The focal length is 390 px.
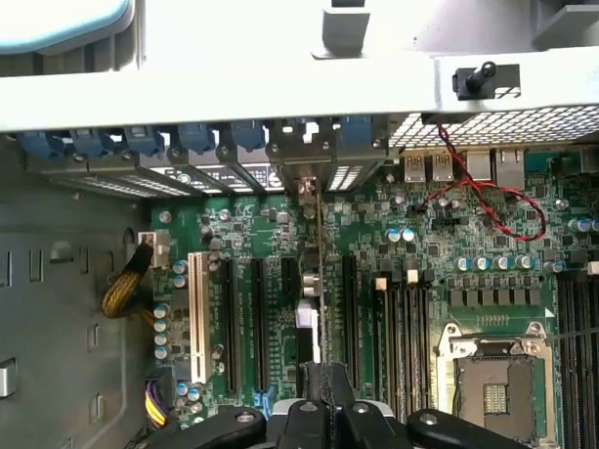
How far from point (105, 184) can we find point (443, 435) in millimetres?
181

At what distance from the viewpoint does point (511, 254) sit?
25.9 centimetres

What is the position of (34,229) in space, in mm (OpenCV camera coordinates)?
(-115, 2, 164)

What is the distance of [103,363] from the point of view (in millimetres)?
213

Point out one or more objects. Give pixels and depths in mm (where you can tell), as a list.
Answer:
- thin green-and-black gpu card [318,276]
- green motherboard [472,238]: 261 mm

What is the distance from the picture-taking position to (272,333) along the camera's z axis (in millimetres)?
263

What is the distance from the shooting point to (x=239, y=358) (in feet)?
0.86

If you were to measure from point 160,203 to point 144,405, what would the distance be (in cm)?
13.7

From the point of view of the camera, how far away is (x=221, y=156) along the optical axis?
15.8cm

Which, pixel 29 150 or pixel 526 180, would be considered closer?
pixel 29 150

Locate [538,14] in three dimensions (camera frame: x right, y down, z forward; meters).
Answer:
(0.168, -0.147, 0.271)

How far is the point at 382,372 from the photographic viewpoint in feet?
0.84

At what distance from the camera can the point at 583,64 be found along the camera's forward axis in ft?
0.37

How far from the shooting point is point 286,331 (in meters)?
0.26

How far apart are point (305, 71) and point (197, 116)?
35mm

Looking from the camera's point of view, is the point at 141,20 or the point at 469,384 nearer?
the point at 469,384

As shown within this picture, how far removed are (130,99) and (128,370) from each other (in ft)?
0.62

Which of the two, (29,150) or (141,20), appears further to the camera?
(141,20)
